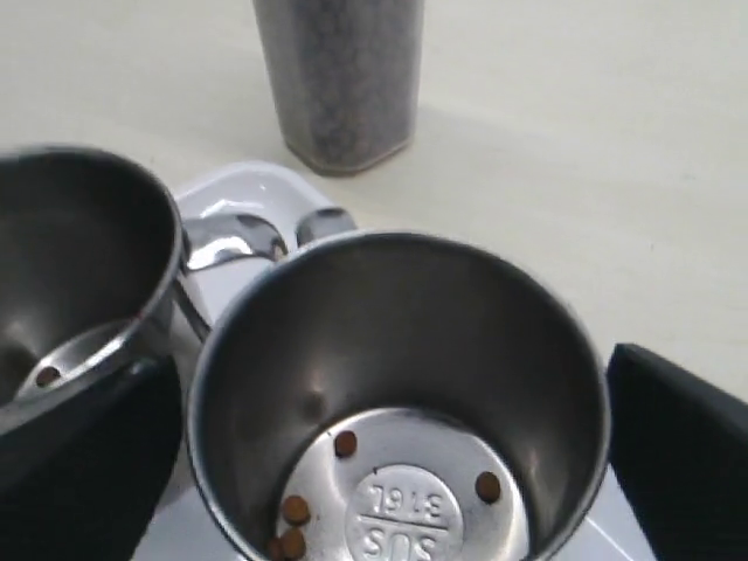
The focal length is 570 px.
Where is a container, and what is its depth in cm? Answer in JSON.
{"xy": [341, 57], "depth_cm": 23.3}
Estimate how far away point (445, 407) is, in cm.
14.9
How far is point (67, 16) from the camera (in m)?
0.39
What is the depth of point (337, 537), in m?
0.13
